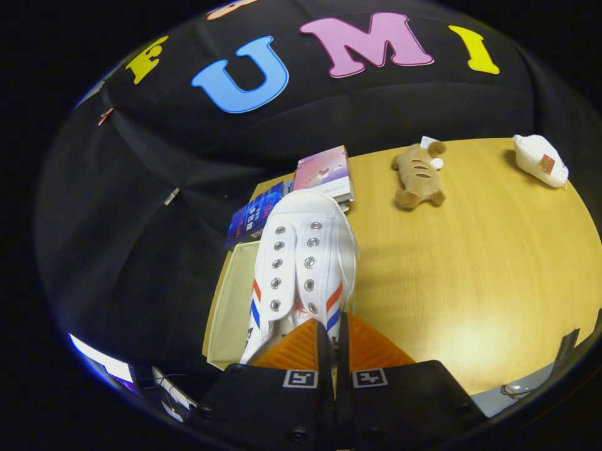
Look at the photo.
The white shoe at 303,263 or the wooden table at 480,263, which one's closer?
Pretty sure it's the white shoe.
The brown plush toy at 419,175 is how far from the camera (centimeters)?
Roughly 41.1cm from the viewpoint.
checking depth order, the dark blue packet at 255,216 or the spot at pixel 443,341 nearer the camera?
The spot at pixel 443,341 is nearer.
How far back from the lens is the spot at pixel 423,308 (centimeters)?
28.6cm or so.
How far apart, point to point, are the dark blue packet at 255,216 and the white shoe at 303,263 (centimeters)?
About 51.9cm, straight-line.
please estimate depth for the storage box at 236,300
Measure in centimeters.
Looks like 35.5cm.
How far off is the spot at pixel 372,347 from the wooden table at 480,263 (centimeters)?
I'd say 34.8cm.
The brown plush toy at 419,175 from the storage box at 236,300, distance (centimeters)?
About 50.2cm.
